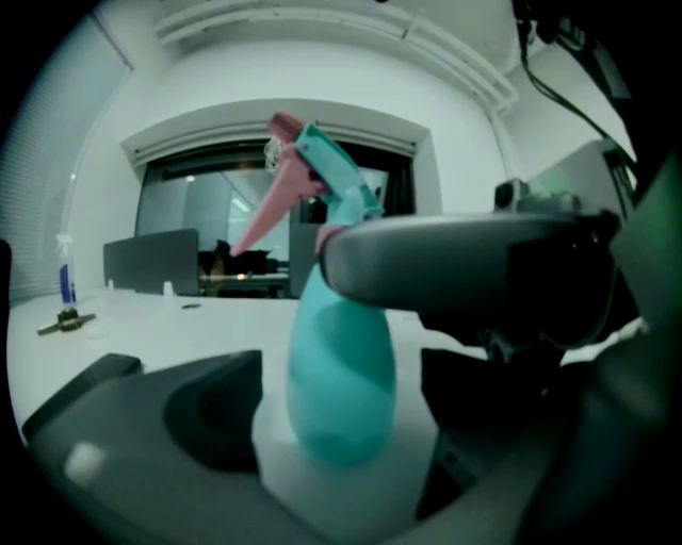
Q: farther from camera: the spot at <220, 202> or the spot at <257, 332>?
A: the spot at <220, 202>
Q: Report the depth value at the spot at <220, 214>. I need it in centimetres.
A: around 103.2 centimeters
Q: Estimate depth: the spot at <230, 184>. I need it in centimetres.
A: around 100.3 centimeters
Q: what is distance of the spot at <469, 178> to the camera
I need it in centimetres.
A: around 81.7 centimeters
Q: Which is nearer to the camera, would you say: the spot at <435, 183> or the spot at <401, 200>?
A: the spot at <435, 183>
Q: Please compute the straight-line distance between the spot at <469, 178> and the spot at <220, 202>. I need it in centimetres.
A: around 181.6 centimeters
